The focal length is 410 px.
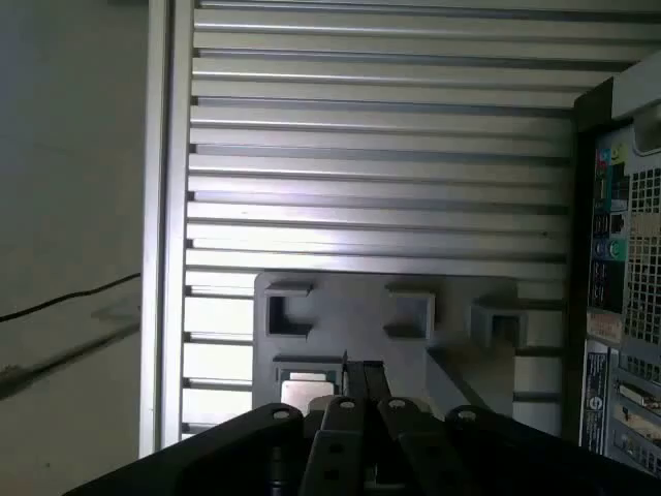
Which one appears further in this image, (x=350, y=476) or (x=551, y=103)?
(x=551, y=103)

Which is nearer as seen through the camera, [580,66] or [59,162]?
[580,66]

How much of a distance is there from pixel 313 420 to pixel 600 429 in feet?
1.033

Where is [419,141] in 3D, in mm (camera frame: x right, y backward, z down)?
(73, -336, -92)

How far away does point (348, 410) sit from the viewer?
11.0cm

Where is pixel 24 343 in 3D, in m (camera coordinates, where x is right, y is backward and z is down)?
(-0.911, -1.196, 0.268)

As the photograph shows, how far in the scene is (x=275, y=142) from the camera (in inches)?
13.36

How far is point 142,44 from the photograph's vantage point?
3.803 feet

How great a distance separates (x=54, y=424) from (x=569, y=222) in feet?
4.728

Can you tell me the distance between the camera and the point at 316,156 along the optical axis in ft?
1.115

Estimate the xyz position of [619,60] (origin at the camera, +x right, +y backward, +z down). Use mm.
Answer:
(235, -330, -157)

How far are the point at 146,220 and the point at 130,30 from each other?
1104 mm

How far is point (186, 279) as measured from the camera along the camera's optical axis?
345mm

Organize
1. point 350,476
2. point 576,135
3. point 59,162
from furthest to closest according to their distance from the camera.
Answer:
1. point 59,162
2. point 576,135
3. point 350,476

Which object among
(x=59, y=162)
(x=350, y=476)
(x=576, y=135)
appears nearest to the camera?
(x=350, y=476)

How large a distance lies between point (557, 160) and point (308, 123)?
208 millimetres

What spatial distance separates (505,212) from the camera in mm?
337

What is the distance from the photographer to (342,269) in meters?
0.341

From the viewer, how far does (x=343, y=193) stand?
340 millimetres

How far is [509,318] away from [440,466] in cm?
25.5

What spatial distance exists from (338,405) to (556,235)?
29.5cm

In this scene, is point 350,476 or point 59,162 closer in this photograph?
point 350,476

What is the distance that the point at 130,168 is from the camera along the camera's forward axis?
1178 millimetres
